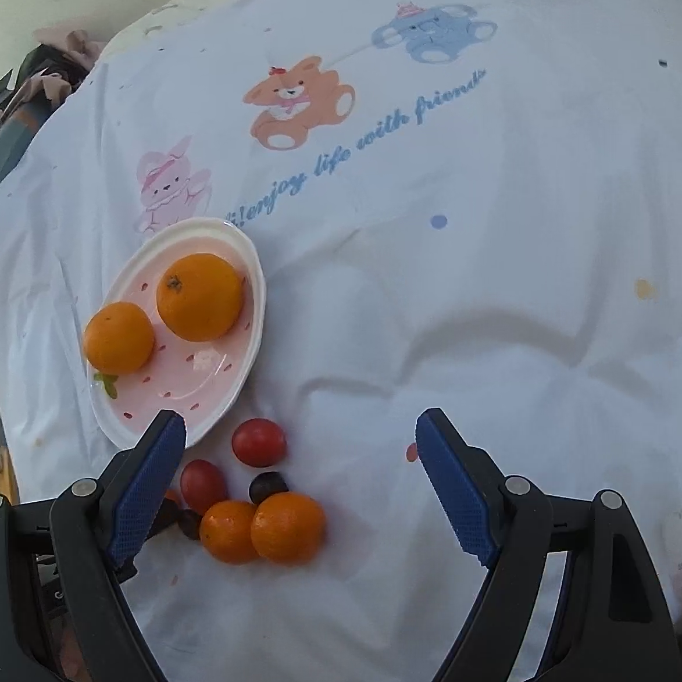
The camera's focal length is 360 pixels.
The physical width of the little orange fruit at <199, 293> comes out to 61 mm.
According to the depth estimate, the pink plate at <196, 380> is 263 mm from the camera.
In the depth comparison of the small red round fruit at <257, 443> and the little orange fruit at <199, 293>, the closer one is the small red round fruit.
